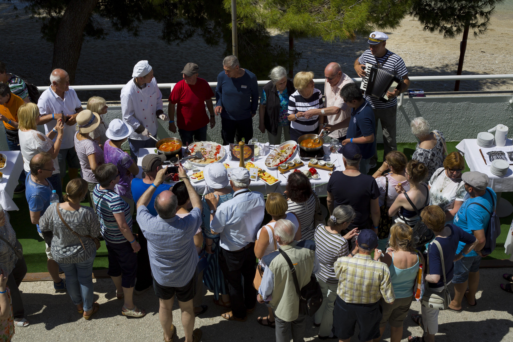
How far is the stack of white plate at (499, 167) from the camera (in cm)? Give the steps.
Opposite edges: (490, 167), (508, 167)
Physical size ≈ 21.9 cm
Apparent size = 508 − 490 = 18 px
Focal length ≈ 440 px
Depth = focal length × physical size ÷ apparent size = 440 × 21.9 ÷ 18 = 535.3 cm
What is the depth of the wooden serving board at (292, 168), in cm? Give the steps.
Opposite edges: (277, 170), (303, 165)
Physical size ≈ 32.3 cm
Apparent size = √((303 − 277)² + (170 − 165)²) = 26 px
Depth = focal length × physical size ÷ apparent size = 440 × 32.3 ÷ 26 = 546.6 cm
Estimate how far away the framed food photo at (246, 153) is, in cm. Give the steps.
Opposite edges: (229, 151), (254, 151)
Physical size ≈ 31.5 cm
Apparent size = 254 − 229 = 25 px
Depth = focal length × physical size ÷ apparent size = 440 × 31.5 ÷ 25 = 554.4 cm
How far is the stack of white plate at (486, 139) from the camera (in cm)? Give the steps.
Opposite edges: (476, 139), (494, 139)
Physical size ≈ 22.8 cm
Apparent size = 494 − 476 = 18 px
Depth = focal length × physical size ÷ apparent size = 440 × 22.8 ÷ 18 = 557.3 cm
